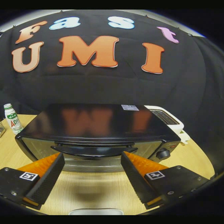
How far is the small bottle at [12, 118] from the dark bar handle at [93, 151]?
43.2 cm.
I need to know which is nearer the camera, the dark bar handle at [93, 151] or pixel [132, 78].
The dark bar handle at [93, 151].
Work out which of the toaster oven at [97, 132] and pixel [128, 120] is closer to the camera.
The toaster oven at [97, 132].
Is the small bottle at [12, 118] in excess of 20 cm from the lens? Yes or no?
Yes.
Checking: how far is pixel [62, 164] from my camera right now?
11.0 cm.
